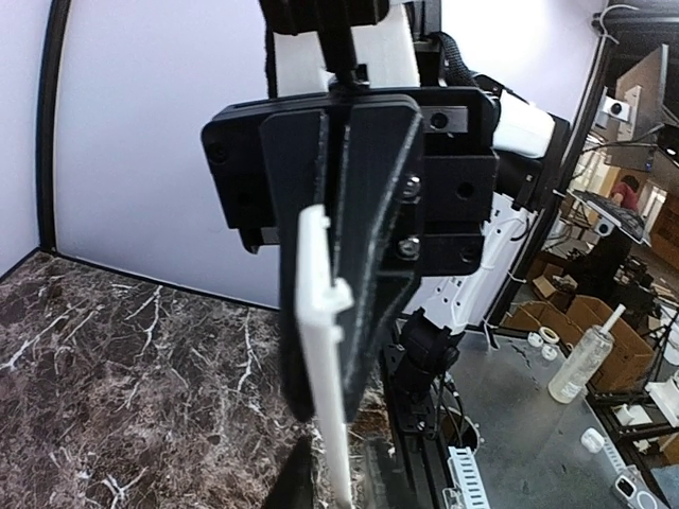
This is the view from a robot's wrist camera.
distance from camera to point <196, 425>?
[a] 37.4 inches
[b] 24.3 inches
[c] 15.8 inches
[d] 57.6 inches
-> [c] 15.8 inches
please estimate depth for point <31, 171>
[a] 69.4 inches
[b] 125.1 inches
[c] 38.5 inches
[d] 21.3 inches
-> [d] 21.3 inches
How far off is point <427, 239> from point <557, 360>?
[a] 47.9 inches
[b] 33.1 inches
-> [b] 33.1 inches
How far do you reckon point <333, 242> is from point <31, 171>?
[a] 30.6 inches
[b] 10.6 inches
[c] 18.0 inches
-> [a] 30.6 inches
